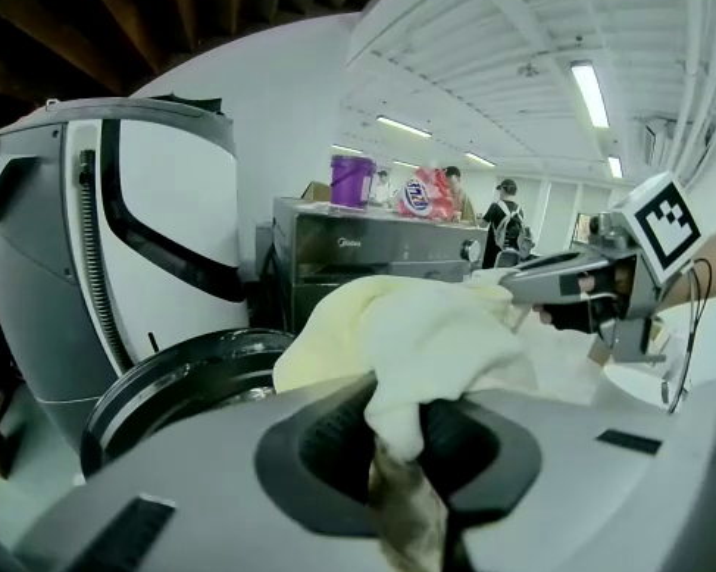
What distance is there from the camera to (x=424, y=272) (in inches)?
20.70

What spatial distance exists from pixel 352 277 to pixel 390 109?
4.105 m

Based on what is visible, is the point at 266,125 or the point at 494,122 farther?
the point at 494,122

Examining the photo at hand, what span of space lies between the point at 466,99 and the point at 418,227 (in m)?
3.361

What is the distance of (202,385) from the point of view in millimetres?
244

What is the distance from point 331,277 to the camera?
438mm

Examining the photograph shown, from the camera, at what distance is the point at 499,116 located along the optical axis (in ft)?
7.977

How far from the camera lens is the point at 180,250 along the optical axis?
40.3 cm

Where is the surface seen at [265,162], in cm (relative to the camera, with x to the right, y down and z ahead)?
(-68.8, -87.2, 142.0)

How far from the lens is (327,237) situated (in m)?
0.408

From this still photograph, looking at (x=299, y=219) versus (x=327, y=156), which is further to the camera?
(x=327, y=156)

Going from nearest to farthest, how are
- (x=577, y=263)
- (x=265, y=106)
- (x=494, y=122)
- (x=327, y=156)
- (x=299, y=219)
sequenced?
(x=577, y=263), (x=299, y=219), (x=265, y=106), (x=327, y=156), (x=494, y=122)

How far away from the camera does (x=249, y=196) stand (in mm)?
1467

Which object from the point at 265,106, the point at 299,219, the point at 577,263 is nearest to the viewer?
the point at 577,263

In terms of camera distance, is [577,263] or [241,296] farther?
[241,296]

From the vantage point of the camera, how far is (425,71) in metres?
1.883

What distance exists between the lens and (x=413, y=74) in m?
1.985

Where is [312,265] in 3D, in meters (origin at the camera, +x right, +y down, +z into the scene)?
(-0.086, -0.038, 0.417)

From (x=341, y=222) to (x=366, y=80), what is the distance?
3.284 metres

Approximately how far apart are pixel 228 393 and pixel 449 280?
21.58 inches

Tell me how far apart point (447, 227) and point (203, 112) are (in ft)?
2.141

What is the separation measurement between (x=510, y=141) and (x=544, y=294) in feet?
15.847

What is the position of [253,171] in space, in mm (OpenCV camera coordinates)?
(-761, -796, 1405)
